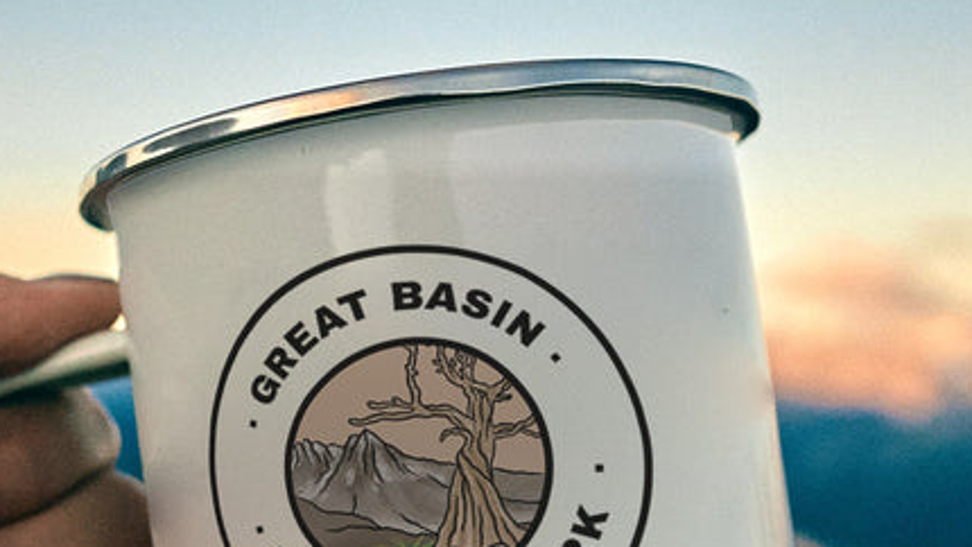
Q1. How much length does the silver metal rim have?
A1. 0.073 meters

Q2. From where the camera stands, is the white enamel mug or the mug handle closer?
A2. the white enamel mug

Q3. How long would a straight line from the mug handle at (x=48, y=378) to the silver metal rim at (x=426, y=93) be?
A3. 0.087 meters

